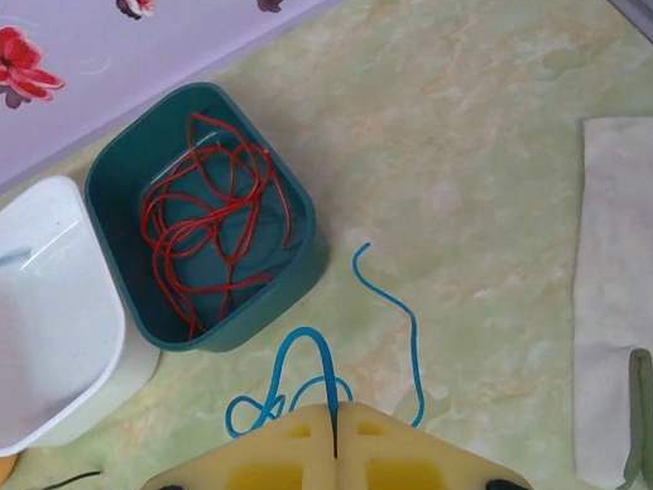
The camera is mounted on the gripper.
Is the surface at x=547, y=155 nearer the camera than the white cloth at x=651, y=299, or is it the reverse?
the white cloth at x=651, y=299
Pick the nearer of the surface at x=179, y=138 and the surface at x=414, y=176.
the surface at x=414, y=176
Length of the straight line joining the surface at x=414, y=176 and the white cloth at x=651, y=299 (millimeters)?
193 mm
Give me the direct distance from the surface at x=159, y=133 to the surface at x=598, y=431. (Unit: millimeters)
440 mm
distance from camera to the surface at x=296, y=207 (millimeters)?
422 mm
Of the surface at x=598, y=431 and the surface at x=32, y=29, which one is farther from the camera?
the surface at x=32, y=29
